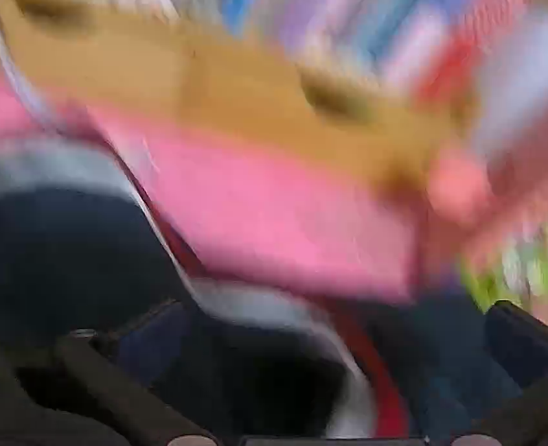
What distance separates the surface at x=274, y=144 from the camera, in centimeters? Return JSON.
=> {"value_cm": 38.5}
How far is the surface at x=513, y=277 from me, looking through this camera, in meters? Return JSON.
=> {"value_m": 0.291}
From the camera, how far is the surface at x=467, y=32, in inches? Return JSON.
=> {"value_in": 15.5}
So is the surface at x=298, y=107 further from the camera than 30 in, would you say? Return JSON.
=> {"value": false}
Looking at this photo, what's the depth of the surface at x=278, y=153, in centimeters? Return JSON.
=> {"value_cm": 38.9}
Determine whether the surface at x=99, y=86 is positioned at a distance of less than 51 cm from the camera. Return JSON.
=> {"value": true}
